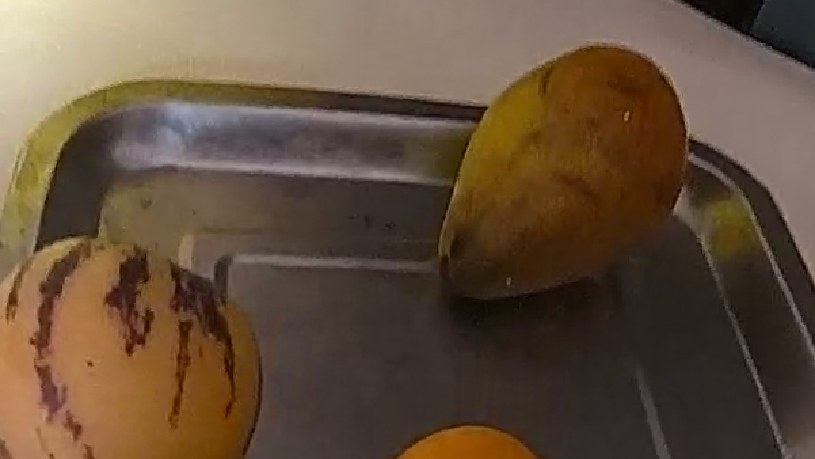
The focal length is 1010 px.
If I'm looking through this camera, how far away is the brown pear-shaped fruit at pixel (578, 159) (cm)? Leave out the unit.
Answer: 22.9
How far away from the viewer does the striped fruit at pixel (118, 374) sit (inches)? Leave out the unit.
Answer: 6.1
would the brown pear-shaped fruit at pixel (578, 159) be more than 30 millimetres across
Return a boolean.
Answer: True
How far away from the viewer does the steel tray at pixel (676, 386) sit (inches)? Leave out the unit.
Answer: 9.7
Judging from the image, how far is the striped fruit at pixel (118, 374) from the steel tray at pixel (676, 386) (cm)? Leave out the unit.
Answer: 14.2
